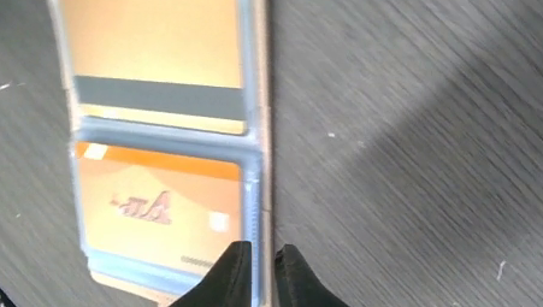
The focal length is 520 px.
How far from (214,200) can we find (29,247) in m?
0.140

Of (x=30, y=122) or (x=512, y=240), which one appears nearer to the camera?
(x=512, y=240)

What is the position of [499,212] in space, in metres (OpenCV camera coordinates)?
(0.077, 0.020, 0.176)

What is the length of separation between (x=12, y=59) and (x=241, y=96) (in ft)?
0.427

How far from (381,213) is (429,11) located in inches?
2.87

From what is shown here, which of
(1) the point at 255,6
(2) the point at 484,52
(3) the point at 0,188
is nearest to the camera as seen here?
(2) the point at 484,52

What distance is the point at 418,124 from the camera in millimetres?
180

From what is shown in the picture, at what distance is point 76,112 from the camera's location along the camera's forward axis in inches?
9.38

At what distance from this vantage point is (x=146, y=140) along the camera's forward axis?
0.221 m

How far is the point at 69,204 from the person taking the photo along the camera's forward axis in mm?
265

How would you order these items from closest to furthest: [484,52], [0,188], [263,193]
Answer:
1. [484,52]
2. [263,193]
3. [0,188]

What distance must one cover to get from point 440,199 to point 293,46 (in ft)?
0.249

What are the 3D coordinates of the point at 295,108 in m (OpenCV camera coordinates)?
(0.009, -0.017, 0.198)

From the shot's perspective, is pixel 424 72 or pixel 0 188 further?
pixel 0 188

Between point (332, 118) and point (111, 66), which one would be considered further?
point (111, 66)

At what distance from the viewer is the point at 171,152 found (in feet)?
0.712

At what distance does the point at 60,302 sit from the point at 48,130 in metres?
0.102

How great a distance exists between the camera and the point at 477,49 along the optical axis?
16.7cm

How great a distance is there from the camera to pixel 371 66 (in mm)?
182

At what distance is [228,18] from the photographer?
0.619 feet

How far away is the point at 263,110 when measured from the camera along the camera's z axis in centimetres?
19.9

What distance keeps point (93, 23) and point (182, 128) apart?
57 mm

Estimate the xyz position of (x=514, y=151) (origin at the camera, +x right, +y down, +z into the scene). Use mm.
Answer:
(79, -1, 169)
